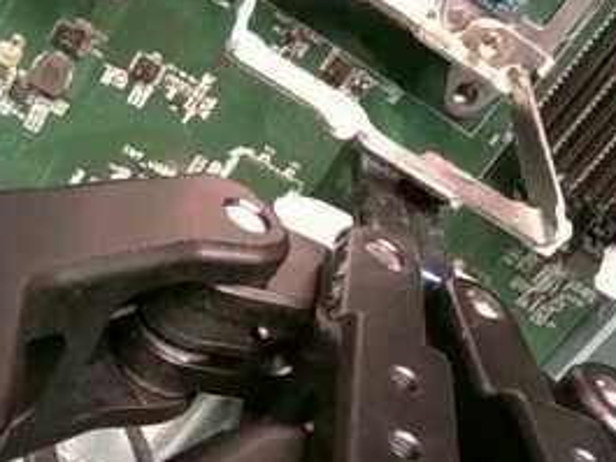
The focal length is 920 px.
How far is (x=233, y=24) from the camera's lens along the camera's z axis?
184 millimetres

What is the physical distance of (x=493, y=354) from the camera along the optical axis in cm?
12.0

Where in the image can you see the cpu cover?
[528,149]

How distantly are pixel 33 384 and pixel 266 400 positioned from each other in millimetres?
32

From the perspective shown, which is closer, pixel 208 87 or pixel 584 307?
pixel 208 87

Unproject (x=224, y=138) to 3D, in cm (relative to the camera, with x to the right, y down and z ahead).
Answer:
(-1.8, -2.0, 20.4)

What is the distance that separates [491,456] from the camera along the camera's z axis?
0.334ft

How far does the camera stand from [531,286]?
0.742 ft

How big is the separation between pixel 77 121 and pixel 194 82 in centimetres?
2.7

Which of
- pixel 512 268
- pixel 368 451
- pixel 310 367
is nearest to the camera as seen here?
pixel 368 451

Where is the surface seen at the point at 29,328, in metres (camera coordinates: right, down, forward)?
(-0.026, 0.009, 0.084)

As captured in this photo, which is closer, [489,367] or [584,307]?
[489,367]

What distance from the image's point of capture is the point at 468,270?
22.2 centimetres

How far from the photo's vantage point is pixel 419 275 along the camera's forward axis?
0.408 ft

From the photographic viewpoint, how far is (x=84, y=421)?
0.345ft

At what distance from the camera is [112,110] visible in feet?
0.655

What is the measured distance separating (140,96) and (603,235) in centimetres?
10.6

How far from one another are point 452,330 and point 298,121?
9.0cm
